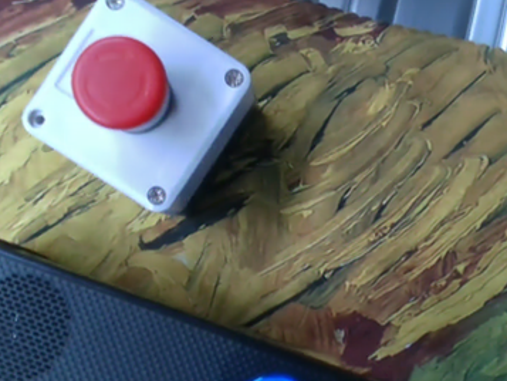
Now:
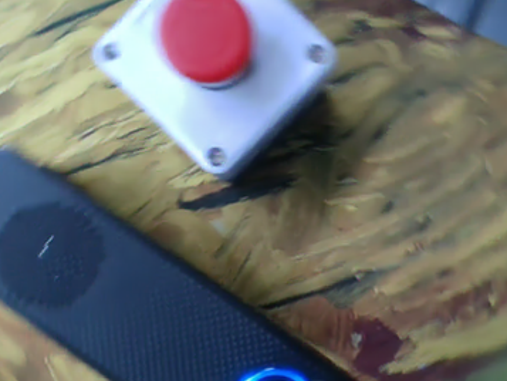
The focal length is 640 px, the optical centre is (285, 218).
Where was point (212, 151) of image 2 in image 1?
[152, 191]
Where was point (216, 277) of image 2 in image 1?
[193, 308]
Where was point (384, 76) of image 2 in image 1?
[312, 82]
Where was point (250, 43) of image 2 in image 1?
[165, 82]
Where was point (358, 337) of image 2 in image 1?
[341, 333]
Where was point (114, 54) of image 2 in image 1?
[41, 119]
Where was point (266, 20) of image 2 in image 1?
[178, 57]
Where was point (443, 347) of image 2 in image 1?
[424, 323]
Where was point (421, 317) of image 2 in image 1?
[396, 300]
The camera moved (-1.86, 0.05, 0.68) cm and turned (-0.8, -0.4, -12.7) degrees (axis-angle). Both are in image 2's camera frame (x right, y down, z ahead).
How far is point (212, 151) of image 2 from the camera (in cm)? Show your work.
Match in image 1: (152, 191)
Lens distortion: small
Corrected for the turn = (152, 191) rotated by (0.8, 0.4, 12.7) degrees = (167, 154)
Disparity in x = 167 − 212 = -45 px
Pixels from centre = 167 − 285 = -118 px
Depth = (focal length × move right − pixels from centre × move ahead) ÷ disparity = (640 × (-1.86) − (-118) × 0.68) ÷ (-45) = (-1190.4 − (-80.24)) ÷ (-45) = -1110.16 ÷ (-45) = 24.7 cm
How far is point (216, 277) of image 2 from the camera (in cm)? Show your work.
Match in image 1: (193, 308)
Lens distortion: small
Corrected for the turn = (193, 308) rotated by (0.8, 0.4, 12.7) degrees = (181, 277)
Disparity in x = 181 − 216 = -35 px
Pixels from centre = 181 − 285 = -104 px
Depth = (focal length × move right − pixels from centre × move ahead) ÷ disparity = (640 × (-1.86) − (-104) × 0.68) ÷ (-35) = (-1190.4 − (-70.72)) ÷ (-35) = -1119.68 ÷ (-35) = 32.0 cm
